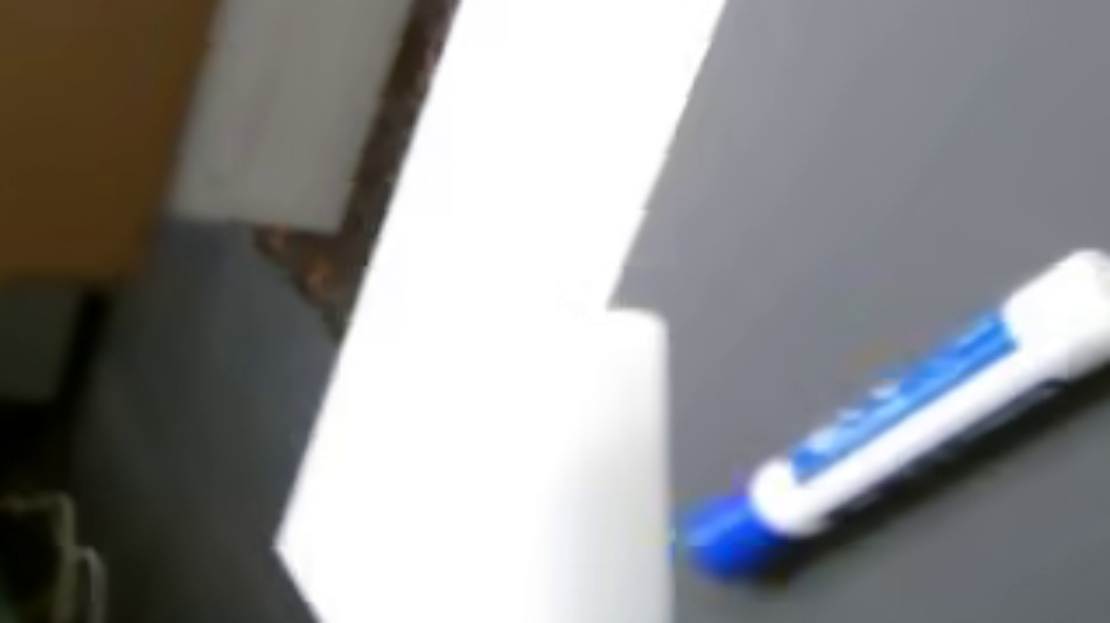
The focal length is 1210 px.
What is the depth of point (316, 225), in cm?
72.3
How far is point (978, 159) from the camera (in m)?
0.27
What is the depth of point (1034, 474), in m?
0.26
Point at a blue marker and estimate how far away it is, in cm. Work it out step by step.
Position in the image: (1066, 323)
Opposite edges: (890, 374), (937, 453)
Size in the image = sqrt((937 - 890)**2 + (453 - 374)**2) = 92 px
Actual size ~ 1.9 cm
Depth = focal length * actual size / size in the image = 1210 * 1.9 / 92 = 25.0 cm
